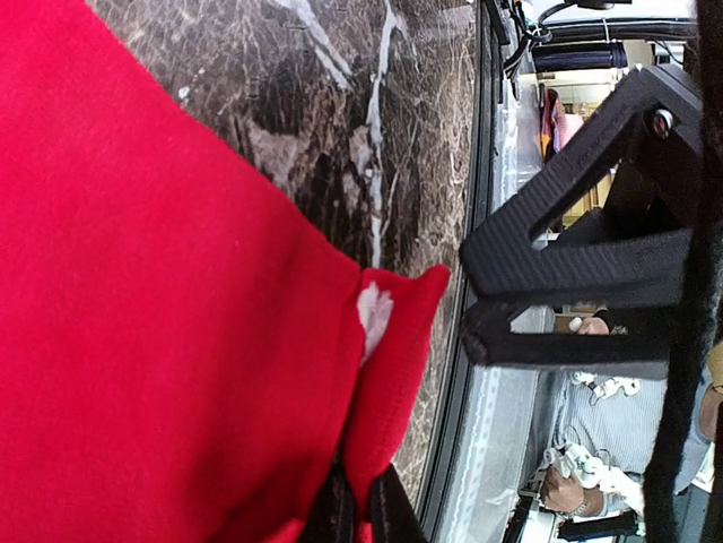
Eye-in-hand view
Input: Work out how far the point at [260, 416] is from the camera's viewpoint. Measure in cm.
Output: 6.7 centimetres
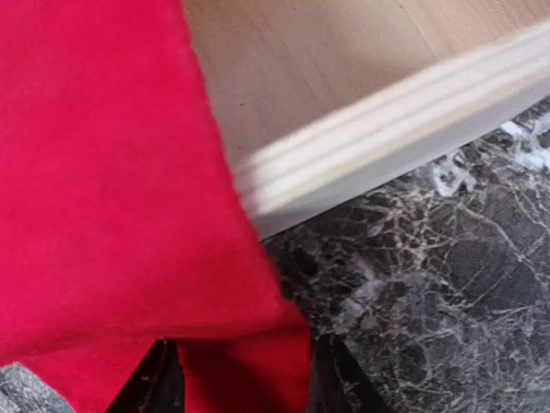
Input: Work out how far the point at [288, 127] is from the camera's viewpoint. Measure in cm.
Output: 9.5 centimetres
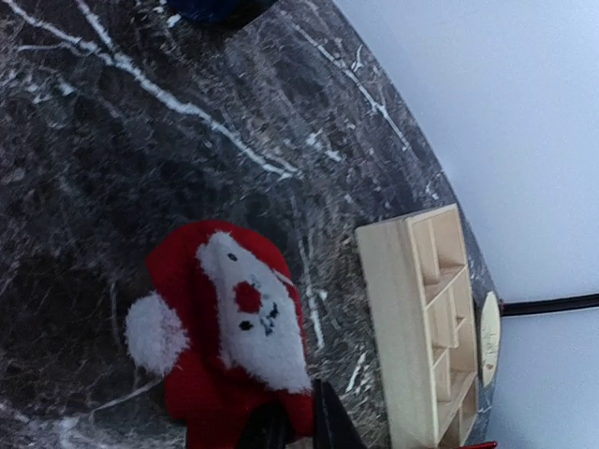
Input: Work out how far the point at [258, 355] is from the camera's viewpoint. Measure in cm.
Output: 8.8 centimetres
